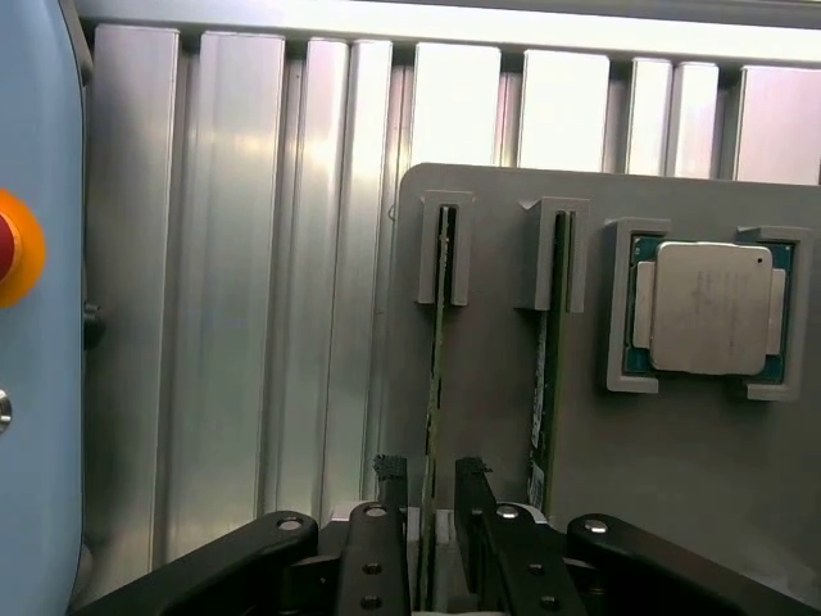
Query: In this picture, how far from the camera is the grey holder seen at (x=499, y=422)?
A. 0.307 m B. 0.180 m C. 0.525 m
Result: B. 0.180 m
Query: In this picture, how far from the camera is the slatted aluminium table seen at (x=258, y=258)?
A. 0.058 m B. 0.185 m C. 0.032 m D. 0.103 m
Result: B. 0.185 m
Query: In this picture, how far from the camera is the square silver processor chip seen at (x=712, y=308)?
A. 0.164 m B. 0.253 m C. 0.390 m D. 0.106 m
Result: A. 0.164 m
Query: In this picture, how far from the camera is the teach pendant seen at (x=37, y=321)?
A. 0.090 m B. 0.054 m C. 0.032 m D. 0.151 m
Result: D. 0.151 m
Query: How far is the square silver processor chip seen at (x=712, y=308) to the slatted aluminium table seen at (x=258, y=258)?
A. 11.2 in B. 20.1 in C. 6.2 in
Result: C. 6.2 in
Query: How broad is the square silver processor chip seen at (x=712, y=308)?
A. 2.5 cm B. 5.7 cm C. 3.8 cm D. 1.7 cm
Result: C. 3.8 cm
